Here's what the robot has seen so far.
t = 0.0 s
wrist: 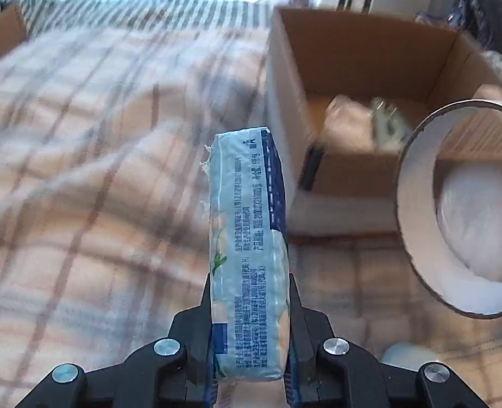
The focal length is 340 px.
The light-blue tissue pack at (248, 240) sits 88 millimetres from the camera.
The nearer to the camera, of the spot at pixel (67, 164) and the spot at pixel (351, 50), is the spot at pixel (67, 164).
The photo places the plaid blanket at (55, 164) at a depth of 230 millimetres.
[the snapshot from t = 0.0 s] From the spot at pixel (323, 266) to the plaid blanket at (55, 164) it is 224 millimetres.
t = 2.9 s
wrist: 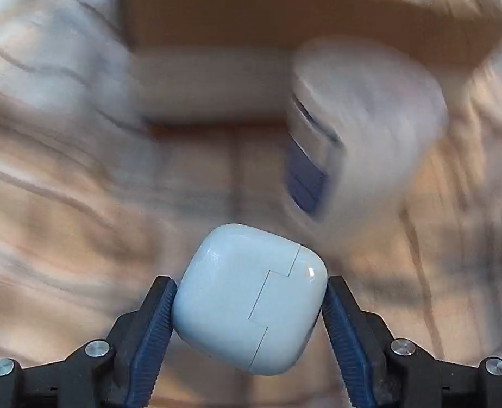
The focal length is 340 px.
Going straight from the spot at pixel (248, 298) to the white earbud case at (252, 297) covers 1 millimetre.
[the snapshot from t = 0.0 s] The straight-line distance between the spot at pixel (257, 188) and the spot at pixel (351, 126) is 217 millimetres.
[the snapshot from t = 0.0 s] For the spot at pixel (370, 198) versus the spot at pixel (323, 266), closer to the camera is the spot at pixel (370, 198).
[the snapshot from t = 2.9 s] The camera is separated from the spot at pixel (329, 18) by 130 millimetres.
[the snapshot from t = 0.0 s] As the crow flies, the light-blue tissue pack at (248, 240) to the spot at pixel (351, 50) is 298 millimetres.
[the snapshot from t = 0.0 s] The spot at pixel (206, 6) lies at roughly 507 millimetres from the camera.
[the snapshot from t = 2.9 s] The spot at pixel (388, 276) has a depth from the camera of 159 millimetres.
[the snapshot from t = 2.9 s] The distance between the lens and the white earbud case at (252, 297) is 103 millimetres.
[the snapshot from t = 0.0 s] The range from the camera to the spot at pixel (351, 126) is 281 millimetres.
